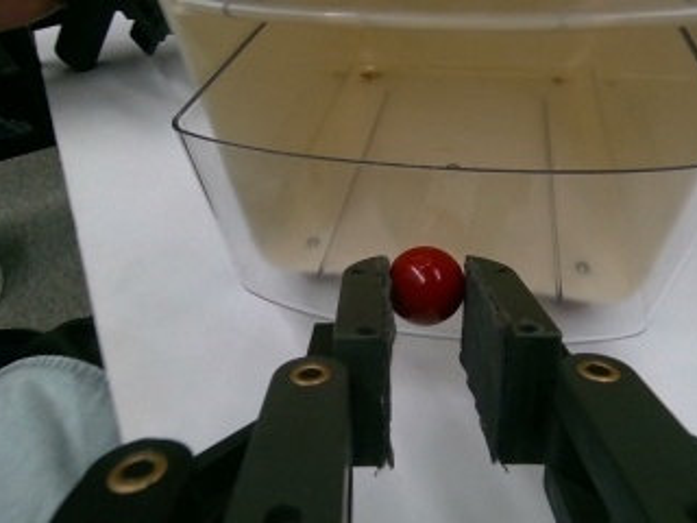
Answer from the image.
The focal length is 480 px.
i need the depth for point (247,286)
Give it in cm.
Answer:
Approximately 18.5 centimetres.
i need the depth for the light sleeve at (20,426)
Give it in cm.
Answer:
Approximately 23.3 centimetres.
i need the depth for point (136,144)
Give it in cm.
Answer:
Approximately 25.8 centimetres.
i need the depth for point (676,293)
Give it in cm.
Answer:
Approximately 16.2 centimetres.
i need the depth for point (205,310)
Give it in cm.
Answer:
Approximately 18.1 centimetres.
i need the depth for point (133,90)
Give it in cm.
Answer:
Approximately 29.6 centimetres.
